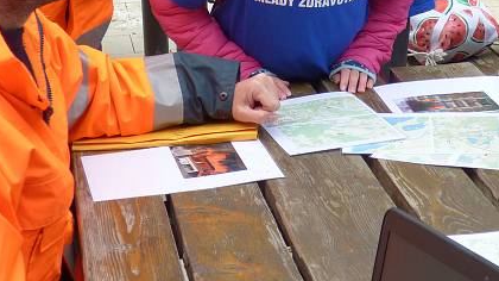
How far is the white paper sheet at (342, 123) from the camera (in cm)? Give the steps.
Edges: (263, 125), (403, 137)
Actual span ≈ 37.3 cm
Span in the image = sqrt((403 - 263)^2 + (137 - 125)^2) = 141 px
Focal length ≈ 1140 px
Depth = focal length * actual span / span in the image = 1140 * 37.3 / 141 = 301.6 cm
